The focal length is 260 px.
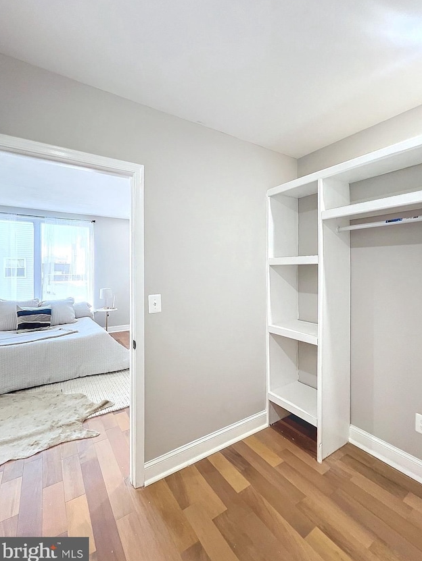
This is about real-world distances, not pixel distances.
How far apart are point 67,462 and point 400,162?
124 inches

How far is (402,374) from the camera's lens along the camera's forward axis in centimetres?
188

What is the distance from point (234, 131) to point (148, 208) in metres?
0.97

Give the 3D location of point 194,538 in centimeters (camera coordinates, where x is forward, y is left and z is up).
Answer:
(140, 9, -137)

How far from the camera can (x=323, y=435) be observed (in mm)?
1953

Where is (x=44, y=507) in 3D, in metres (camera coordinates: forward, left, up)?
(1.59, 1.00, -1.37)

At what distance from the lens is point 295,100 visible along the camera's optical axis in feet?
5.58

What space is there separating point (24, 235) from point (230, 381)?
495cm

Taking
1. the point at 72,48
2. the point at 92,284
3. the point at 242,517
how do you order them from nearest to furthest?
the point at 72,48 → the point at 242,517 → the point at 92,284

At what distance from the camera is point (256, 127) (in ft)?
6.59

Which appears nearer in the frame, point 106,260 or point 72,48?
point 72,48

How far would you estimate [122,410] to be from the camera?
2.70 metres

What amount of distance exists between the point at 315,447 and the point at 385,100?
2.56 meters

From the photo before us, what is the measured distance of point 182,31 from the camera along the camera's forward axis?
1.20m

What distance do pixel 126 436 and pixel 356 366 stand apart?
6.67 ft

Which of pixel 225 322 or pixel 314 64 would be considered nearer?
pixel 314 64

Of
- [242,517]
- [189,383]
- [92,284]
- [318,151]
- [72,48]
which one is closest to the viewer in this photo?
[72,48]

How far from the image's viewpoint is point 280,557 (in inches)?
51.5

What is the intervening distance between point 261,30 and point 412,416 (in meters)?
2.48

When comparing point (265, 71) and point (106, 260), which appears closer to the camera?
point (265, 71)

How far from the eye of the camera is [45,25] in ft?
3.81

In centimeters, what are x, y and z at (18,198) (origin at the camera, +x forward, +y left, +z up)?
(424, 310, 133)

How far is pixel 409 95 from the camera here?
1644mm
